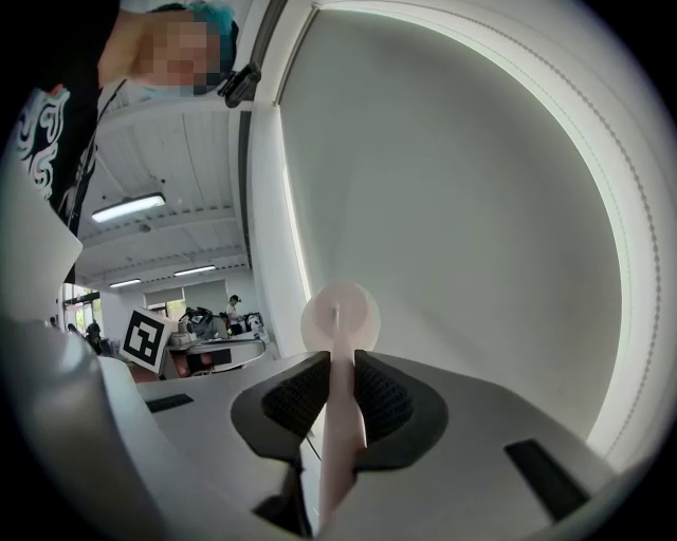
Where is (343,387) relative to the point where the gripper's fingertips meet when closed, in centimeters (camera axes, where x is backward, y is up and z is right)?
(1.2, -2.6, 0.9)

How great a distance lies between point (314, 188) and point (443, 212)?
1.468 feet

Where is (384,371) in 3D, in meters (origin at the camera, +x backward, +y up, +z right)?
(-0.073, -0.052, 0.023)

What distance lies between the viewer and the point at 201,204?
2.12 meters

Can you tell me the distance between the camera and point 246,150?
146.9 centimetres

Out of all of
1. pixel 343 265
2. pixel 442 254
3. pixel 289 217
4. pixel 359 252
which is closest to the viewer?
pixel 442 254

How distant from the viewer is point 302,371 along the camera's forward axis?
7.4cm

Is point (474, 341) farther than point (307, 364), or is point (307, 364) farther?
point (474, 341)

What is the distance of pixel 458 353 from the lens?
0.19 metres

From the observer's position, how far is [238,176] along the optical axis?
5.741ft

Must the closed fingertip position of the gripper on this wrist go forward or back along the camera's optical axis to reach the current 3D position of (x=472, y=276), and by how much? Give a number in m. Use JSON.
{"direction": "forward", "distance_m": 0.063}

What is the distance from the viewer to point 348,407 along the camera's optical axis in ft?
0.29

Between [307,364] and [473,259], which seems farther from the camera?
[473,259]

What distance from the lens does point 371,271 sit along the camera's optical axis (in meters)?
0.34

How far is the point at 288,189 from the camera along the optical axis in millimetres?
800

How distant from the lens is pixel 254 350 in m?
0.19

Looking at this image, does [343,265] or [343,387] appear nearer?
[343,387]

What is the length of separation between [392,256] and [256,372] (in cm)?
26.6

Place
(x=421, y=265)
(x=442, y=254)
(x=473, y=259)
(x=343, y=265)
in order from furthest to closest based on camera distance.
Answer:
(x=343, y=265) → (x=421, y=265) → (x=442, y=254) → (x=473, y=259)

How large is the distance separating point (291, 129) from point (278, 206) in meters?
0.45

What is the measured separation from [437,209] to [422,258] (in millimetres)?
75

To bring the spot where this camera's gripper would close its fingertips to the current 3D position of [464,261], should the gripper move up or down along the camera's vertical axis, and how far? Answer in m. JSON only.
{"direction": "up", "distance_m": 0.065}

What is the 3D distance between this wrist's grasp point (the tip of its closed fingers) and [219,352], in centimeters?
16.3

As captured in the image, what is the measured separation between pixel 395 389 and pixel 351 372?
0.04 meters

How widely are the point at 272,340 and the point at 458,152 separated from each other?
192.5 centimetres

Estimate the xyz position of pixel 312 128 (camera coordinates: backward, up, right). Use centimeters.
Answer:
(-47.0, 52.6, -10.1)

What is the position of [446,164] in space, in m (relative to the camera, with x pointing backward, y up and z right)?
(-0.166, 0.142, 0.142)
